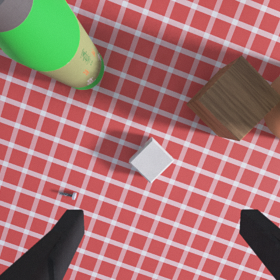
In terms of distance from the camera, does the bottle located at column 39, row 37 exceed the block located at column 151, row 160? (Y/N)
N
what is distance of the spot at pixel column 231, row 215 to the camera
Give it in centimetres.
about 21.3 centimetres
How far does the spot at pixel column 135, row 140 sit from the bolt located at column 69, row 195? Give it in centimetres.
about 8.6 centimetres
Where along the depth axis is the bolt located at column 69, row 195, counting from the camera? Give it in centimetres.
about 20.7 centimetres
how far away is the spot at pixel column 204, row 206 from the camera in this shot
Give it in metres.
about 0.212 metres
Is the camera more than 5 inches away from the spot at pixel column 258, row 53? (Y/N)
Y
